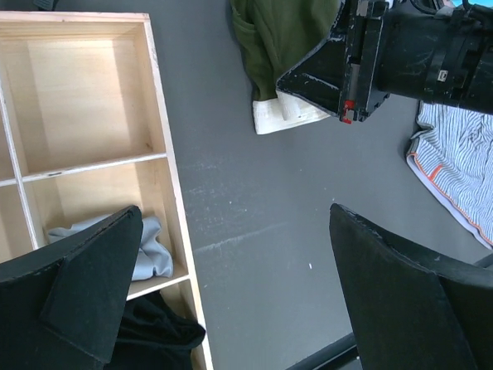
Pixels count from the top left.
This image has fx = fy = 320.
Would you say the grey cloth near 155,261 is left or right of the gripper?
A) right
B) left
B) left
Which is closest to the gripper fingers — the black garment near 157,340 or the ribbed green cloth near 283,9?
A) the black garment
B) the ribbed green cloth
A) the black garment
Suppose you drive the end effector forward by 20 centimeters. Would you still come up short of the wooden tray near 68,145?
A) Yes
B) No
B) No
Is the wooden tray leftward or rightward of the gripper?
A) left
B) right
A) left
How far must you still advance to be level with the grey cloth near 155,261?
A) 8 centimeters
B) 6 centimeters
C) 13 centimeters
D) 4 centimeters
D) 4 centimeters
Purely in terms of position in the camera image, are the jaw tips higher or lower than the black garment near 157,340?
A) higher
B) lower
A) higher
